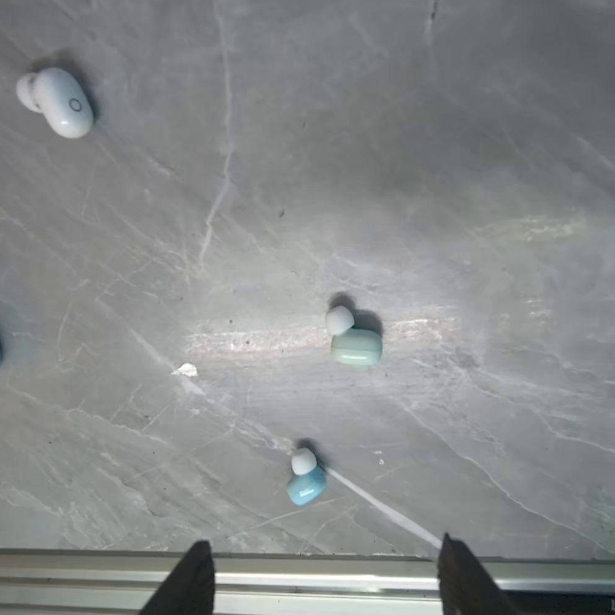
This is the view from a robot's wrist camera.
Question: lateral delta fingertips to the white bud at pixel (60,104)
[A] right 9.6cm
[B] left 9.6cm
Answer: B

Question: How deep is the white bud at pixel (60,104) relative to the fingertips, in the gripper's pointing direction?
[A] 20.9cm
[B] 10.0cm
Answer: B

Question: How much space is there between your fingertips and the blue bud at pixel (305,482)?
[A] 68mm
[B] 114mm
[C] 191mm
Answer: B

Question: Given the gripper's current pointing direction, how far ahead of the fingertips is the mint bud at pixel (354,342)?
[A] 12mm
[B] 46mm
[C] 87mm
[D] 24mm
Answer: C

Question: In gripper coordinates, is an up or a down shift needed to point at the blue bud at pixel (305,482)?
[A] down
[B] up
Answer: A

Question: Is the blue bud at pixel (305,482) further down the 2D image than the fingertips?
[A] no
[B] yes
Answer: A

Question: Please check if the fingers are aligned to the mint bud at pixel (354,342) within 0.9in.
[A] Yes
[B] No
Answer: A

